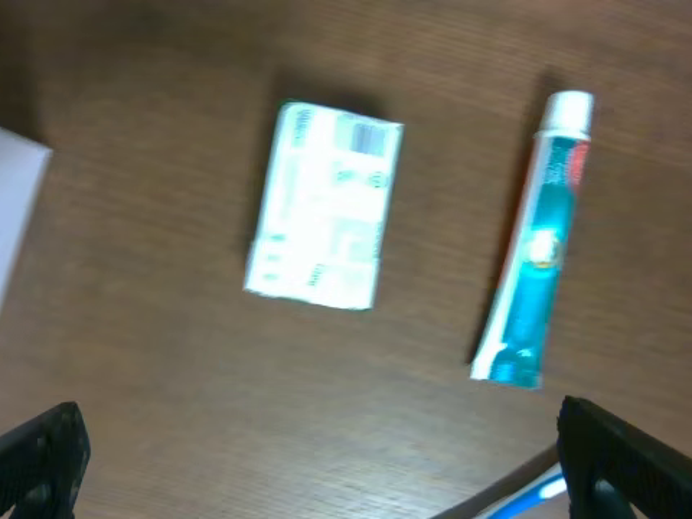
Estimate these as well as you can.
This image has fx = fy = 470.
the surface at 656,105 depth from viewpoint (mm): 263
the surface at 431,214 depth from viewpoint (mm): 246
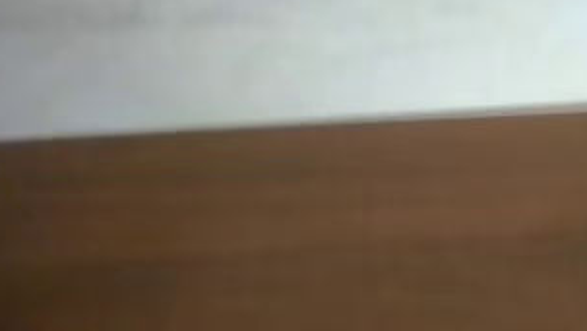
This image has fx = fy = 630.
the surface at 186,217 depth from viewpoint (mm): 557
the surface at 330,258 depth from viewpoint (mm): 501
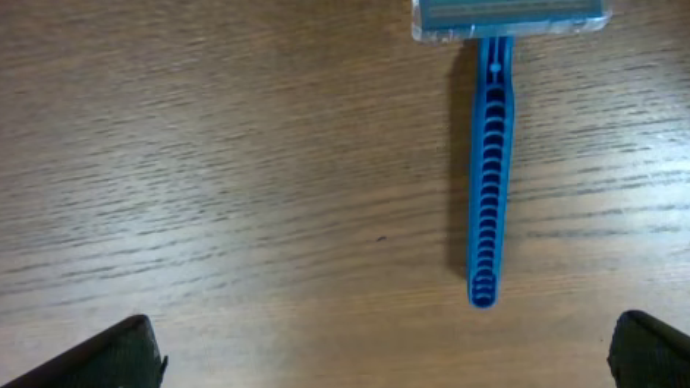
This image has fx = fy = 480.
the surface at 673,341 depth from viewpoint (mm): 74
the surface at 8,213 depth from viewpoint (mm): 175
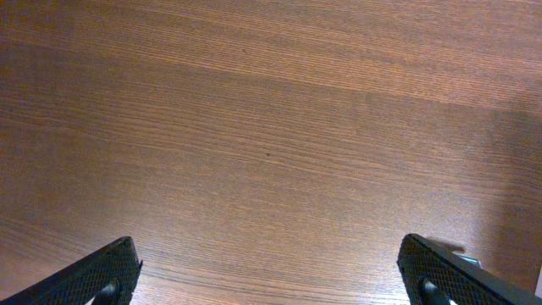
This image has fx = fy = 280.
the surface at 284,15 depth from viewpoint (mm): 326
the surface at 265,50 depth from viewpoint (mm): 329
